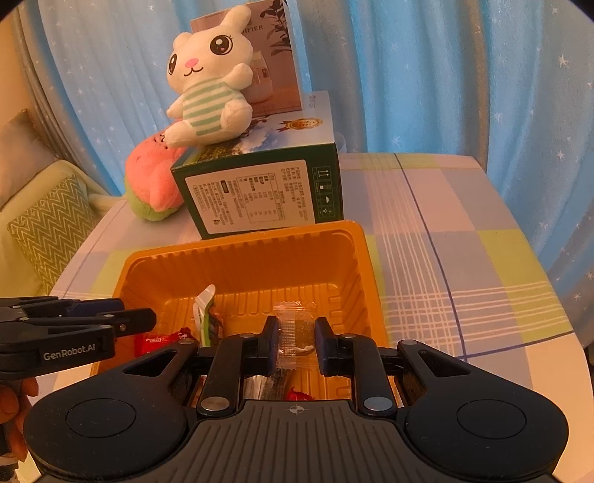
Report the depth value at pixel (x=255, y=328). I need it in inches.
Maybe 11.2in.
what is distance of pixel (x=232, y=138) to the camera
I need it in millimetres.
Around 313mm.
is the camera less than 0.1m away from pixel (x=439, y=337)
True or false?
false
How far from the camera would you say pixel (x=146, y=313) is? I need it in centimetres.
The camera is 20.1cm from pixel (x=146, y=313).
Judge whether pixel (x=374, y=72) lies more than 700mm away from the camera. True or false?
false
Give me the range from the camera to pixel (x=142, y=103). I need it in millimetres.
The depth is 710mm.
